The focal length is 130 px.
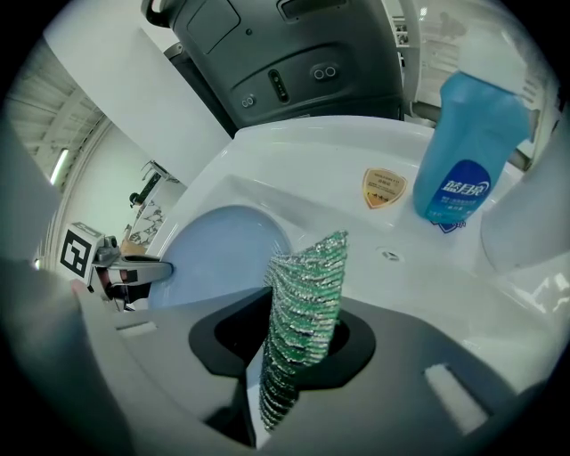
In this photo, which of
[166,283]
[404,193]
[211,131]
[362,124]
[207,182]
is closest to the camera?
[404,193]

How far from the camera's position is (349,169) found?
122 millimetres

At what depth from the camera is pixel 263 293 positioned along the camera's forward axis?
3.46 inches

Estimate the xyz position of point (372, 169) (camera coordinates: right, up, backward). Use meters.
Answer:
(0.082, 0.050, -0.110)

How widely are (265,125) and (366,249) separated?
0.814 ft

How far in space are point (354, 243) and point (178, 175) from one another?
522 mm

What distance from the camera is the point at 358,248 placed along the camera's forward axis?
0.410 feet

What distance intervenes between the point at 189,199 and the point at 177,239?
82 mm

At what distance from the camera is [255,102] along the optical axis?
0.30 meters

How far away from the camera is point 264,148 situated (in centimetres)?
21.1

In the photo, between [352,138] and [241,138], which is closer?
[352,138]

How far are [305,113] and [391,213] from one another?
13.37 inches

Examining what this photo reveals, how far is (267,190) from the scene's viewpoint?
179mm

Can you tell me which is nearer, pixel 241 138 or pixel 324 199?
pixel 324 199

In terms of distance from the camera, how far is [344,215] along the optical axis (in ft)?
0.37

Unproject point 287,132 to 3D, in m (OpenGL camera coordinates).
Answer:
(0.002, 0.135, -0.181)

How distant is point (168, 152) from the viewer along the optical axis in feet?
1.03

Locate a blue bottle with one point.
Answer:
[468,164]
